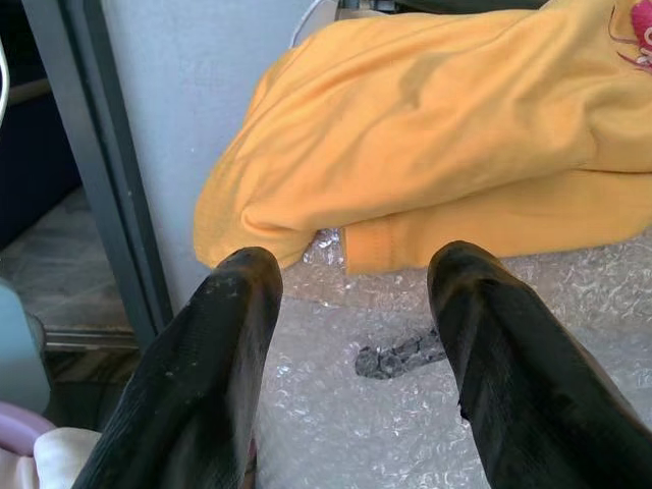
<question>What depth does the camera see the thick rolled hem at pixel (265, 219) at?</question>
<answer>0.179m</answer>
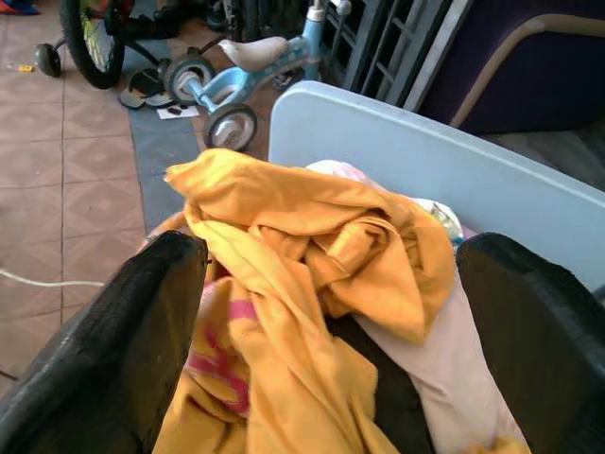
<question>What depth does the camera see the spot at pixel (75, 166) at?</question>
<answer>1.062m</answer>
